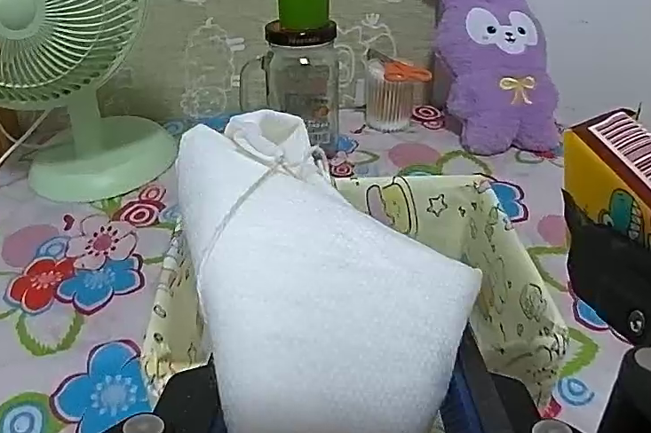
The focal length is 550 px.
[request] Direction in the image for moving the white cloth pouch to the cotton-swab holder at (392, 93)? Answer up or down.
[reply] Up
[request] From the camera's point of view, does the white cloth pouch need to move closer or farther to get to the cotton-swab holder at (392, 93)?
[reply] Farther
[request] in the image, relative to the cotton-swab holder at (392, 93), is the pale yellow fabric basket at (524, 274) left or right?
[reply] Right
[request] Is the cotton-swab holder at (392, 93) over 90 mm across? Return a boolean.
[reply] False
[request] The green lid doesn't move. Which way, right or left, does the green desk fan need to travel in the image to reach it?
[reply] Right
[request] in this photo, which way does the white cloth pouch have to slide to end up at the green desk fan: right or left?
[reply] Left
